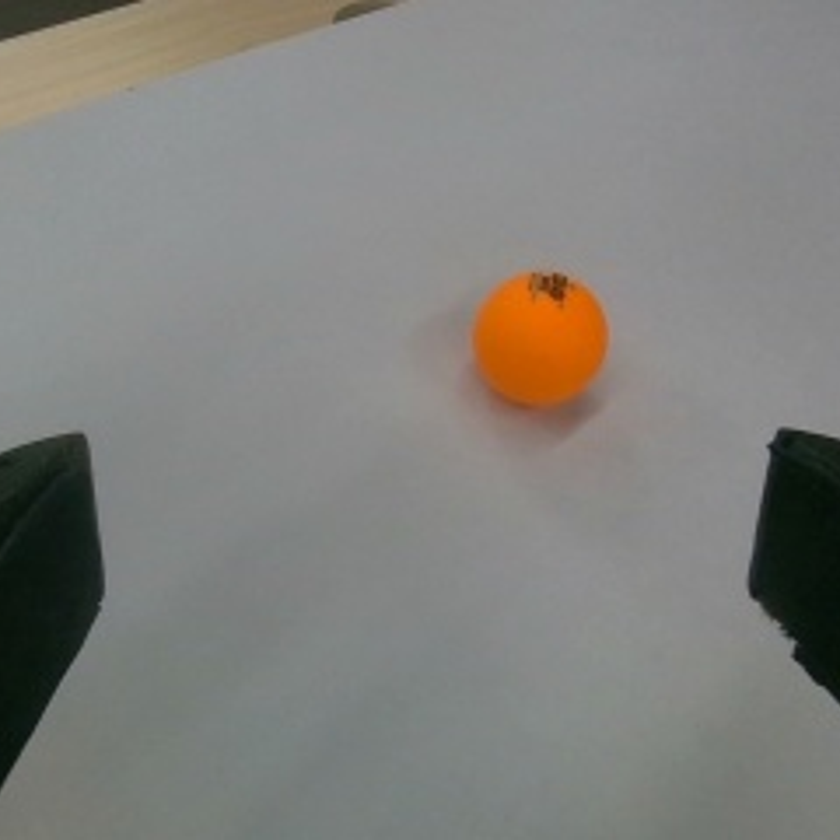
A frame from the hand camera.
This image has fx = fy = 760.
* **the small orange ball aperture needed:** 3.8 centimeters
